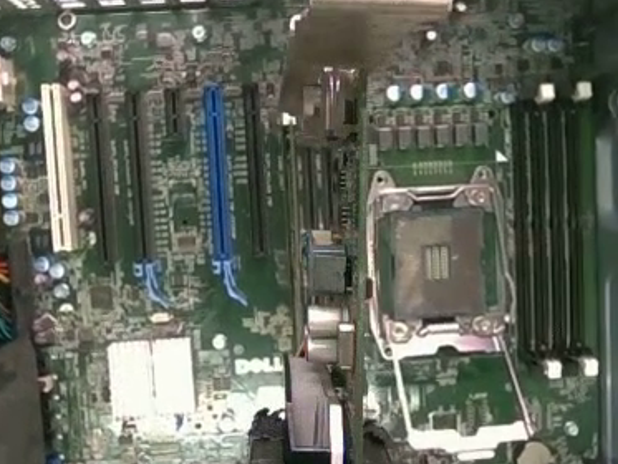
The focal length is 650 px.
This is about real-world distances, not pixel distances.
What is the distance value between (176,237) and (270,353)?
0.081m

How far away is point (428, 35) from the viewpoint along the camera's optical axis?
0.344 m

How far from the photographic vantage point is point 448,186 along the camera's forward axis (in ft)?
1.162

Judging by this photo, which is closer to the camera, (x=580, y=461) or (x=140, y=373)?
(x=140, y=373)

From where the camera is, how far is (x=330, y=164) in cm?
34.9

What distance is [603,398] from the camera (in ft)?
1.205

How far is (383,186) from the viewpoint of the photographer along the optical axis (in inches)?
13.96

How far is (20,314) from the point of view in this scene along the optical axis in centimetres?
32.6

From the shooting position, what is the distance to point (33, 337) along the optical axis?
337mm

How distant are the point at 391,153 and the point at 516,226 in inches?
3.13

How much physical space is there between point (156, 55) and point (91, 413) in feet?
0.643

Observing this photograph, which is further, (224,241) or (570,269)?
(570,269)

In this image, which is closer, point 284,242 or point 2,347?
point 2,347

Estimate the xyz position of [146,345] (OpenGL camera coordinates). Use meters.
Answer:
(-0.087, -0.061, -0.345)

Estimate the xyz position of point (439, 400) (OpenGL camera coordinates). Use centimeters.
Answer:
(7.3, -9.4, -36.4)

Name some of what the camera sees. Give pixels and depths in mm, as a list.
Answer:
- gpu [313,415]: 137 mm
- CPU socket [438,264]: 359 mm

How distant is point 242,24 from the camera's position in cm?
34.6

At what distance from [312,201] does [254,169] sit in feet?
0.116
